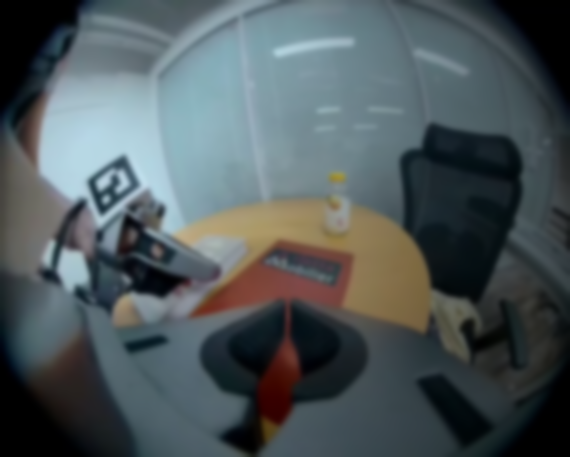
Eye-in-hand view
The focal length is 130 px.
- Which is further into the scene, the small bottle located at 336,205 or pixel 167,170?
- Pixel 167,170.
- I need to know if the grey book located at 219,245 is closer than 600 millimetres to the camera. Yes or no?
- Yes.
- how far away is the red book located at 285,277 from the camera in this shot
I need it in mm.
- About 202 millimetres.
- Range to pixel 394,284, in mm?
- About 186 millimetres.
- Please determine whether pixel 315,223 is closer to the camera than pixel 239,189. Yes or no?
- Yes.
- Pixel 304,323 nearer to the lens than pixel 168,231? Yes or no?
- Yes.
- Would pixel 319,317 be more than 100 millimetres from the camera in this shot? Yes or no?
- No.
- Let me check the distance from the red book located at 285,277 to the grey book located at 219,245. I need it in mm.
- About 211 millimetres.
